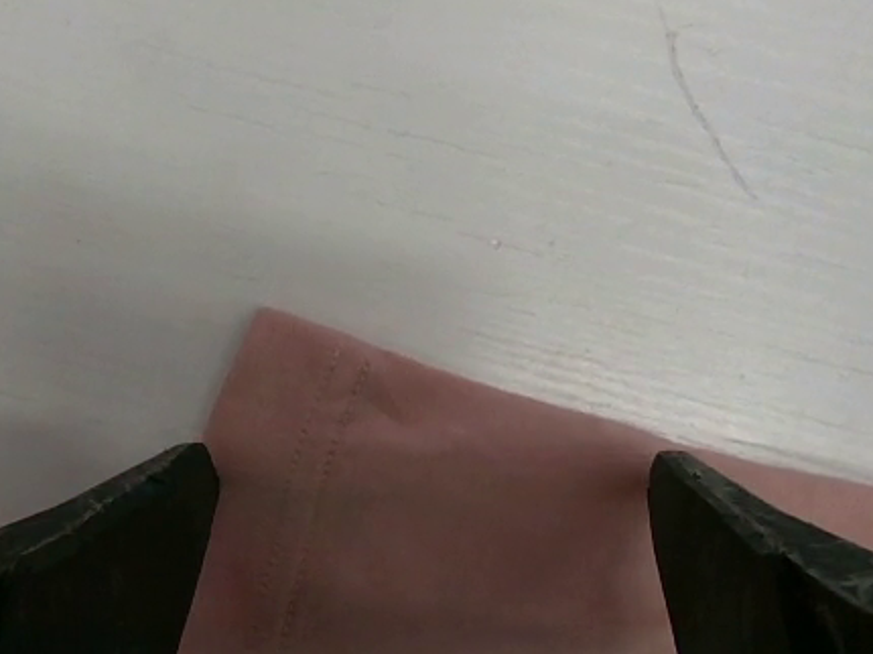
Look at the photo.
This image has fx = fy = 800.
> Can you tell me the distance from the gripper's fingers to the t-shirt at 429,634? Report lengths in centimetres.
3.8
